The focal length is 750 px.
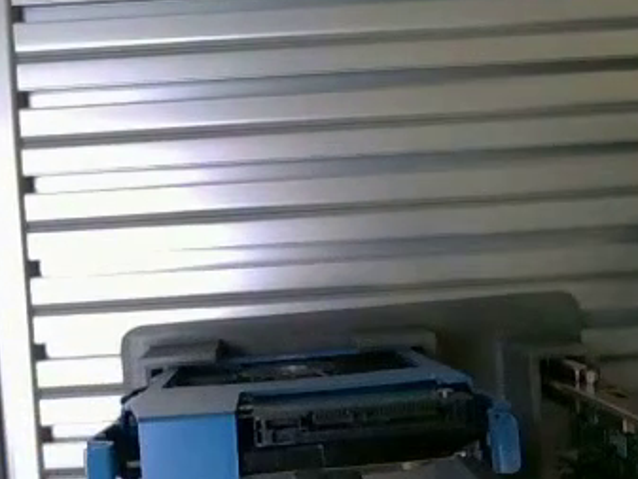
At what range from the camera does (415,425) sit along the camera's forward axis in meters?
0.202

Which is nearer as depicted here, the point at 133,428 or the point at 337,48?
the point at 133,428

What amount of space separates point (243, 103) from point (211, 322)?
0.105 metres

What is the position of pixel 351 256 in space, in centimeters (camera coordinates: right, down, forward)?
(1.5, 0.8, 35.6)

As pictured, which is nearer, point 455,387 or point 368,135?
point 455,387

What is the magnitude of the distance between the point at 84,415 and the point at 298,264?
125 millimetres

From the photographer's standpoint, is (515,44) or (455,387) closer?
(455,387)

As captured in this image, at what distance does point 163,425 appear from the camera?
7.47 inches

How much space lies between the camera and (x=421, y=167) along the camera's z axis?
1.180 ft

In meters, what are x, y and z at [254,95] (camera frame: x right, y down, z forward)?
(-0.031, -0.067, 0.355)

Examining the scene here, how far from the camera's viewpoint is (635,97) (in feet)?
1.205

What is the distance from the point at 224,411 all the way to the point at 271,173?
17.9 centimetres

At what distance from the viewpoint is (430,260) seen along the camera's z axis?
1.178 ft

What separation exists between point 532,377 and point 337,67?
0.545 ft

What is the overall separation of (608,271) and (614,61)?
10.0cm

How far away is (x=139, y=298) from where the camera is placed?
349 millimetres

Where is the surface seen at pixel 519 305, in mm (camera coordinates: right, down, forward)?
(95, 32, 359)

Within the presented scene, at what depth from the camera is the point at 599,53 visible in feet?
1.202

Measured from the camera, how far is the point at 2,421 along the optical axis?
0.348 m

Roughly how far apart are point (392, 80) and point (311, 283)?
0.338 ft

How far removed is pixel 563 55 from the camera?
0.365 metres
